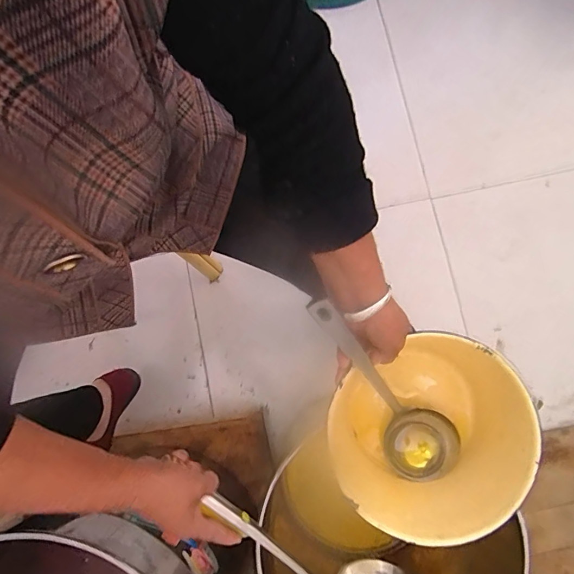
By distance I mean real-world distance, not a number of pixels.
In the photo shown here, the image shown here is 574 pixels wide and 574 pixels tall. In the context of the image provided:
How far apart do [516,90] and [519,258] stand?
1.408ft

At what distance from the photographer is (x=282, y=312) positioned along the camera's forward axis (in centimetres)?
97.1

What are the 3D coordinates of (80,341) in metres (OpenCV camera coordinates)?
(-0.469, 0.124, 0.948)

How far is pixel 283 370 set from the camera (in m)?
0.965

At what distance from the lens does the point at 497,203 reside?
97.7cm

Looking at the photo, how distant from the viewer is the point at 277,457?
93.2 centimetres

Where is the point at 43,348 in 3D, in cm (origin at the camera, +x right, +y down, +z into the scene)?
(-53.2, 13.5, 91.3)

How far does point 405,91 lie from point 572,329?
0.677 meters

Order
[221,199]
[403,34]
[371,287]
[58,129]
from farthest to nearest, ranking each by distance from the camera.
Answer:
[403,34] > [221,199] > [371,287] > [58,129]

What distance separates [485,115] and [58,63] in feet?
3.468

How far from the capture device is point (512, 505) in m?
0.448

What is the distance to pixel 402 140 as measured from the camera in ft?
3.295

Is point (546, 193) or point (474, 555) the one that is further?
point (546, 193)

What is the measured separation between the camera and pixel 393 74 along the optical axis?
1.036m

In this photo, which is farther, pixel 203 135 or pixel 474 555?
pixel 474 555

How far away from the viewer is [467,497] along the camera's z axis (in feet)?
1.561

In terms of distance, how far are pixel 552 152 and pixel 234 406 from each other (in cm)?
94.8

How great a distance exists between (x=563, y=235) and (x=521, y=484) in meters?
0.721

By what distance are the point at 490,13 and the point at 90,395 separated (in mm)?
1292

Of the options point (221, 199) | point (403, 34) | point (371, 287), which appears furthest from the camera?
point (403, 34)

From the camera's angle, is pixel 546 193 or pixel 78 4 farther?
pixel 546 193

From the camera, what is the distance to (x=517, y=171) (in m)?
0.975

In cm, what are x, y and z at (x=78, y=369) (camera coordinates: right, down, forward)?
(-46.2, 18.2, 92.5)
